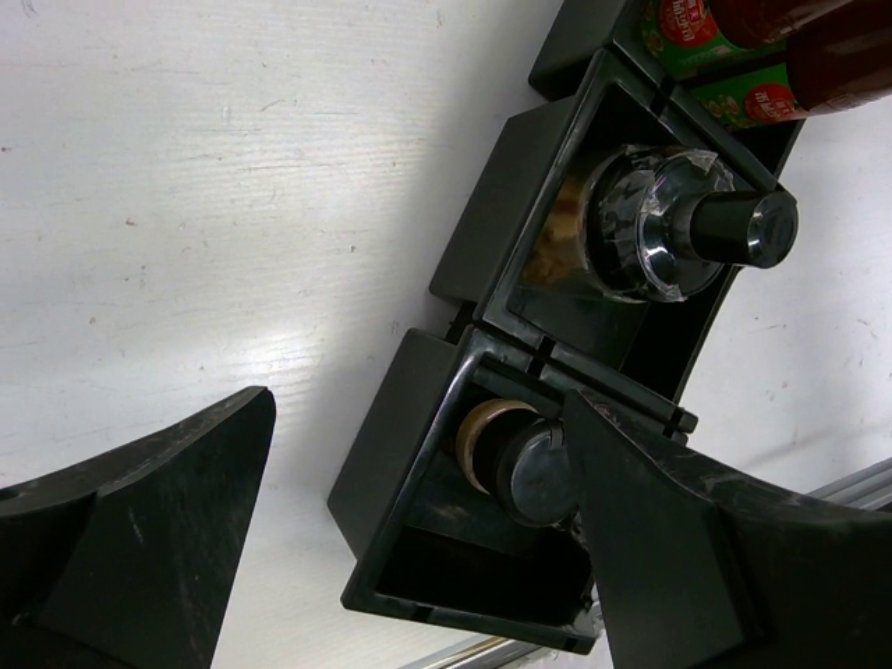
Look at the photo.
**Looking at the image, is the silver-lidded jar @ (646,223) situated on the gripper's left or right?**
Looks like right.

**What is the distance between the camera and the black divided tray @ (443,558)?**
Looks like 11.0 in.

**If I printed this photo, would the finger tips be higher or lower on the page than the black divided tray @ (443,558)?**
The finger tips are higher in the photo.

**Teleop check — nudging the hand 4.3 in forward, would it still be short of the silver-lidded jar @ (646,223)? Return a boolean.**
False

